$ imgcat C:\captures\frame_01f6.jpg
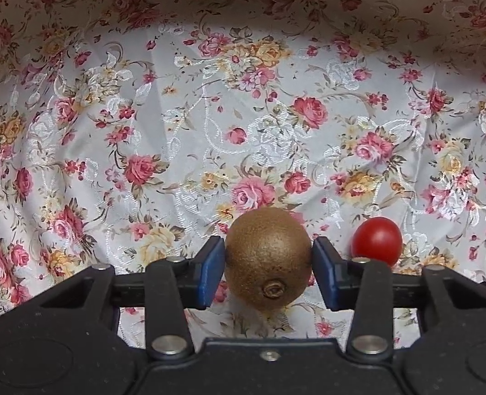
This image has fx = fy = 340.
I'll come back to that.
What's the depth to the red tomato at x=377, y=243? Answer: 19.6 cm.
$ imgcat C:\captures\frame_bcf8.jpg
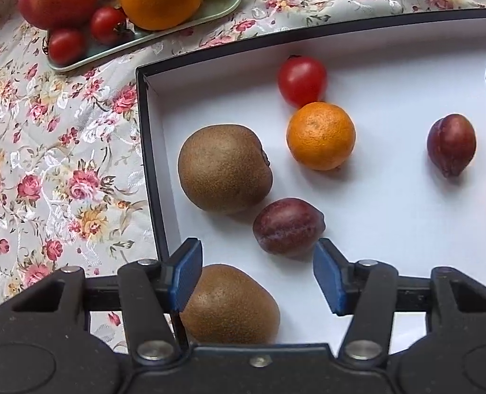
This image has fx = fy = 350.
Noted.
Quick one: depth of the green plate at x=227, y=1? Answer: 26.4 cm.
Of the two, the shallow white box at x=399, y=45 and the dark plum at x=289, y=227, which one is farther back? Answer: The shallow white box.
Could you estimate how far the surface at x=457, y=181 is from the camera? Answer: 21.6 cm.
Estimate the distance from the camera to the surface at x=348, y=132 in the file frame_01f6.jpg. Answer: 23.7 cm.
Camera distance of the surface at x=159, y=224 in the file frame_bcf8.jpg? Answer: 20.0 cm.
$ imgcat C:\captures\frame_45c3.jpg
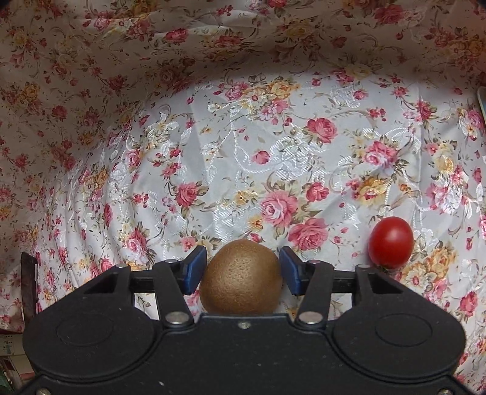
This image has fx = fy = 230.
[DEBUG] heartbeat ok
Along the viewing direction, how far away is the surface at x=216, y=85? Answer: 22.1 cm.
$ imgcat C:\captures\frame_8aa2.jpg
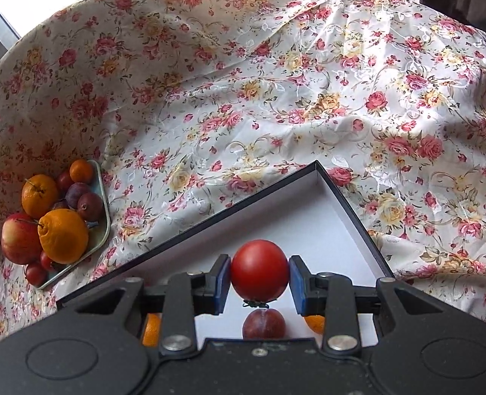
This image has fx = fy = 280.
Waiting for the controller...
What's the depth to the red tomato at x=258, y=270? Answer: 11.7 cm.
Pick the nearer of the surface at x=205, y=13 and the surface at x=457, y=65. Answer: The surface at x=457, y=65.
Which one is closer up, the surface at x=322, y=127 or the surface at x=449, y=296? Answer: The surface at x=449, y=296.
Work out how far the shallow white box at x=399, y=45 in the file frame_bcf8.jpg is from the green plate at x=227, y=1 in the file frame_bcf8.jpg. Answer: 14.7 cm.
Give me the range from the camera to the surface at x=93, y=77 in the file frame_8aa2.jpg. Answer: 31.5 cm.
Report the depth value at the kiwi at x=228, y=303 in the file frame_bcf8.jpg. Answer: 17.5 cm.
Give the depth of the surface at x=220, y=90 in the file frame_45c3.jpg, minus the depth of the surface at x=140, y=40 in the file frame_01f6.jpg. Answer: -3.9 cm.
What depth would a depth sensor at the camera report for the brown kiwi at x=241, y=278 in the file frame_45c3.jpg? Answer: 12.0 cm.
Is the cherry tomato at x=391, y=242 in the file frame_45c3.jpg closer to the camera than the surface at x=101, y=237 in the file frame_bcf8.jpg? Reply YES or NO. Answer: YES.
